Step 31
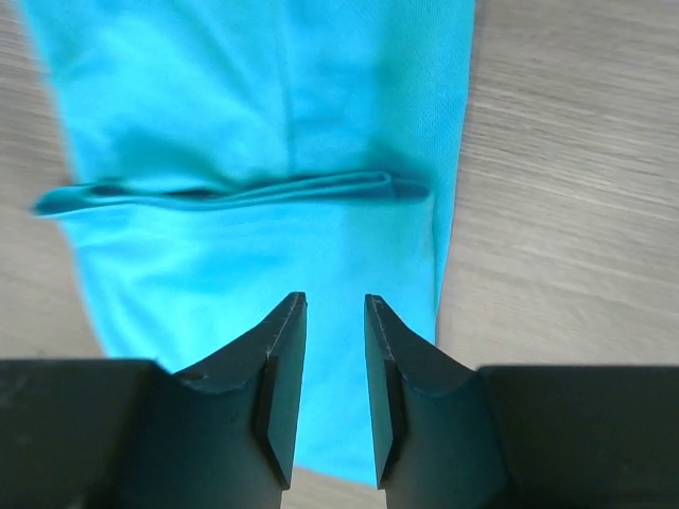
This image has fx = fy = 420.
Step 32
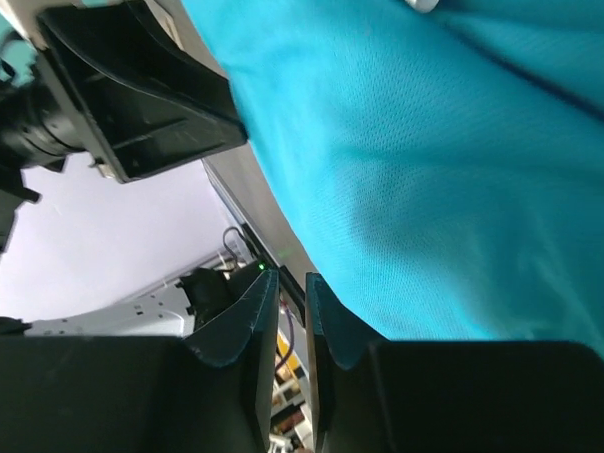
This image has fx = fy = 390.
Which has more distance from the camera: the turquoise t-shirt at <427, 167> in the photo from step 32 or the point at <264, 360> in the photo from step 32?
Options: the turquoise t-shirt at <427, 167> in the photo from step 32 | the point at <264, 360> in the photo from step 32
the turquoise t-shirt at <427, 167> in the photo from step 32
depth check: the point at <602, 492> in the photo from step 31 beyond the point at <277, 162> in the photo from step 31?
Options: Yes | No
No
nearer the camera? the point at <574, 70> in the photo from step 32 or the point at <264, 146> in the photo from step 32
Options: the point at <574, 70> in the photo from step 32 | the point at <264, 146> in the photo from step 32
the point at <574, 70> in the photo from step 32
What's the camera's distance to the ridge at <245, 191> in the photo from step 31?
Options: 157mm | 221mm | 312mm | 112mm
221mm
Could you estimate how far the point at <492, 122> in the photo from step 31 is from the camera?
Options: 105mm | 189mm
189mm
